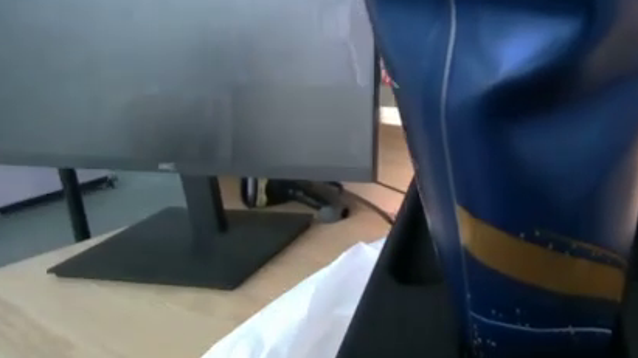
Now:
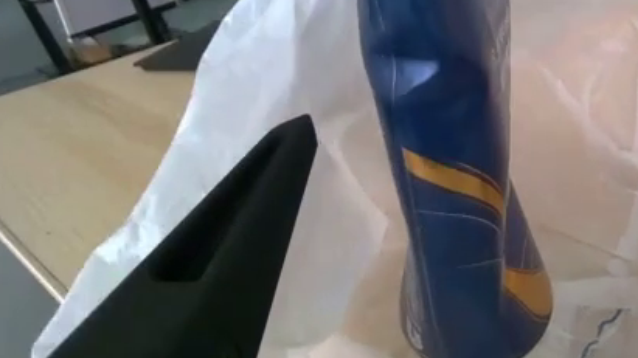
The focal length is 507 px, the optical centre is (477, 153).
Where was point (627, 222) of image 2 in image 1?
out of view
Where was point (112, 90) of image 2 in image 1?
[16, 302]
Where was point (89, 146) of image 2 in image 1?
out of view
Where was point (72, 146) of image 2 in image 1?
out of view
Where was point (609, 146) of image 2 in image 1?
out of view
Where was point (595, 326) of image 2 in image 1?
out of view
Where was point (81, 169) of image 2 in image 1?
out of view
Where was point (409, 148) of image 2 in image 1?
on the gripper
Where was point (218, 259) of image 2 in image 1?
on the gripper
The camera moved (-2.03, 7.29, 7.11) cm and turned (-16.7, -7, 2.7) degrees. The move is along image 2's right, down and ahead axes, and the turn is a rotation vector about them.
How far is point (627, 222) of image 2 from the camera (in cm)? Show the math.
Match in image 1: out of view, so can't triangulate
Depth by eye: about 24.4 cm
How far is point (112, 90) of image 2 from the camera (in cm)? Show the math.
Match in image 1: (16, 302)
Lens distortion: small
With the camera's turn undone = (16, 302) rotated by (16.7, 7, -2.7) degrees = (138, 161)
Disparity in y = 161 - 90 = 71 px
Pixels from centre = 161 - 153 = 8 px
Depth = (focal length * move down - pixels from centre * move ahead) / disparity = (507 * 7.29 - 8 * 7.11) / 71 = (3696.03 - 56.88) / 71 = 3639.15 / 71 = 51.3 cm
